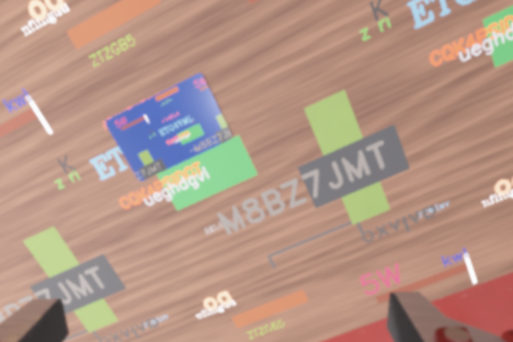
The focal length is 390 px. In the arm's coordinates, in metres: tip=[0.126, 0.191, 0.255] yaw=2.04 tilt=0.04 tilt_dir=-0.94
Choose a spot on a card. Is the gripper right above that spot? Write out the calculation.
Card: pixel (170, 128)
Going straight down, the gripper lands at: (261, 152)
Gap right in the picture ≈ -0.071 m
Gap up in the picture ≈ 0.019 m
Picture right, in the arm's axes = (cos(yaw), sin(yaw)) = (cos(2.04), sin(2.04)) = (-0.452, 0.892)
Picture up, in the arm's axes = (-sin(yaw), cos(yaw)) = (-0.892, -0.452)
Move = gap right · picture right + gap up · picture up = -0.071 · (-0.452, 0.892) + 0.019 · (-0.892, -0.452) = (0.015, -0.072) m
Target = tip + move = (0.126, 0.191) + (0.015, -0.072) = (0.141, 0.119) m
Distance to move = √(0.015² + (-0.072)²) = 0.074 m
Lined up (within 0.02 m)? 0.074 ≥ 0.02, so no
